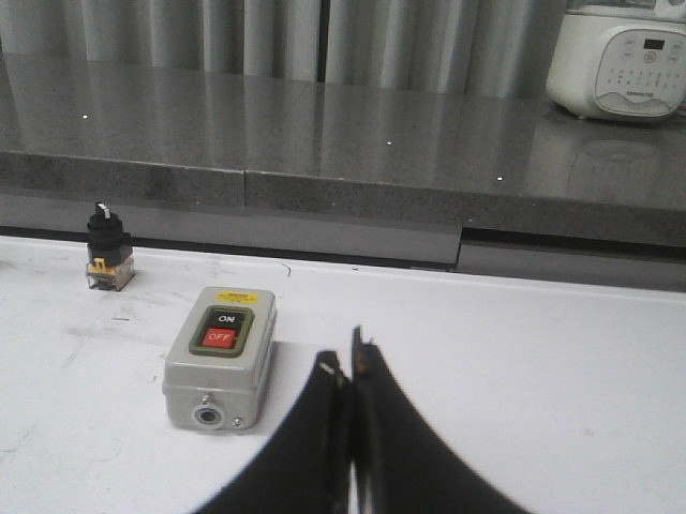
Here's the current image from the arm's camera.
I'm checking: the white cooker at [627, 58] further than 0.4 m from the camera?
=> yes
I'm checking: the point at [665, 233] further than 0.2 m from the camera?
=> yes
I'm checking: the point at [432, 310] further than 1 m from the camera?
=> no
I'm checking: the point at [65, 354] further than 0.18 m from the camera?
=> yes
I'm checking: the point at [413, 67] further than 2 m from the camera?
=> no
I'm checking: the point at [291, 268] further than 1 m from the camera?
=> no
